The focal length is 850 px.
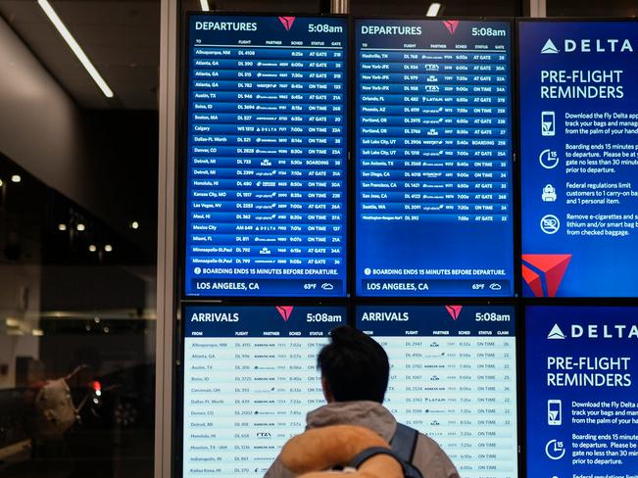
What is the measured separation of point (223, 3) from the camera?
529 centimetres

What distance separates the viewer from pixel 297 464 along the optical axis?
8.09 feet

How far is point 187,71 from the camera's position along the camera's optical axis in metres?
4.66

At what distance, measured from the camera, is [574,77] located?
473cm

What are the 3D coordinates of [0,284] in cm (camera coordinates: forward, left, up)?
(745, 277, -40)

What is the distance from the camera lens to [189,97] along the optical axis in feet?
15.2

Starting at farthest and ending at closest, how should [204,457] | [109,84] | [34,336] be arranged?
1. [34,336]
2. [109,84]
3. [204,457]

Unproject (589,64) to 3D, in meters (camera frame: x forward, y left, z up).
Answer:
(4.73, -1.49, 0.96)

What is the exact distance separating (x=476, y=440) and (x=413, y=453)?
1.95 metres

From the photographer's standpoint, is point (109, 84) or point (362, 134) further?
point (109, 84)

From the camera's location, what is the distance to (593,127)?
15.4 feet

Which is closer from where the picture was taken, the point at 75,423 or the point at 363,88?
the point at 363,88

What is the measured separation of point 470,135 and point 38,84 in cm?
347

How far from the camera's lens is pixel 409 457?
8.54 feet

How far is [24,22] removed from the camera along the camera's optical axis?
19.6 feet

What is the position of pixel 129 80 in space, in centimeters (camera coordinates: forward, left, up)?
(617, 135, 113)

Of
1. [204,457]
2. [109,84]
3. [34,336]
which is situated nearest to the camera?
[204,457]

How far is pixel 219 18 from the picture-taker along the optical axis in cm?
471

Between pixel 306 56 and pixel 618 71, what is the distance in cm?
173

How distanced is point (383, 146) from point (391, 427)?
90.3 inches

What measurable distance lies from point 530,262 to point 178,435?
2082 millimetres

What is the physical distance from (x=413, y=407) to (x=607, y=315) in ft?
3.80

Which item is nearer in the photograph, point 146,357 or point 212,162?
point 212,162
